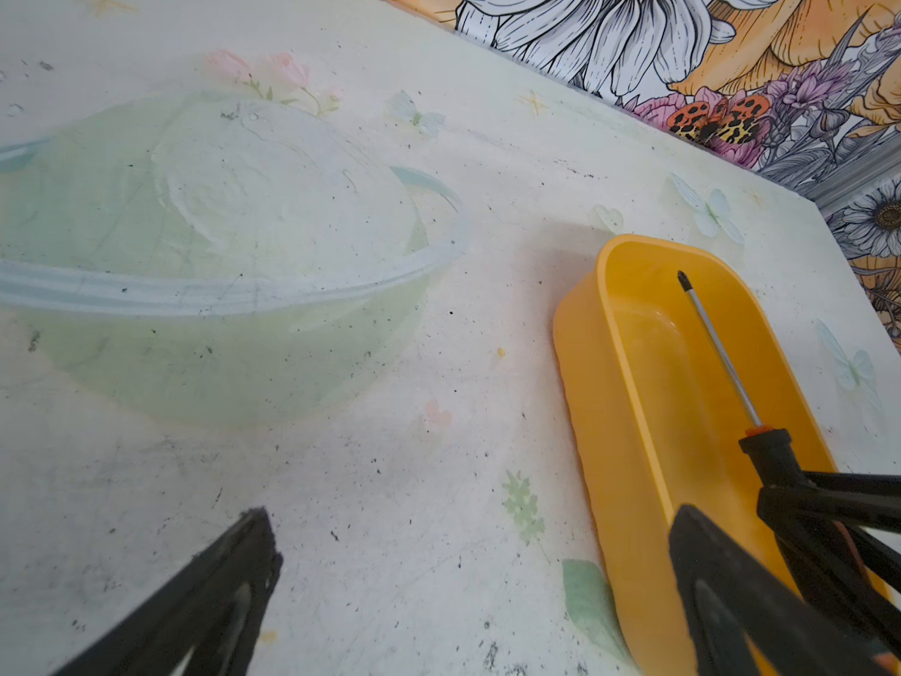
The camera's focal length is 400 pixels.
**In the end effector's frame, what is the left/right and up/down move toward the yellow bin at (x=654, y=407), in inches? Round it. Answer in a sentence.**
Move 5 in right and 4 in down.

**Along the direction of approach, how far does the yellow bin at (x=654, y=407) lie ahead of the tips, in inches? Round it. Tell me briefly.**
Looks like 7 in.

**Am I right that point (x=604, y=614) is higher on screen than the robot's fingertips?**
No.

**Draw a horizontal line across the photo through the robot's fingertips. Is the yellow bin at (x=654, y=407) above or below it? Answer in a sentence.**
In the photo, the yellow bin at (x=654, y=407) is above the robot's fingertips.

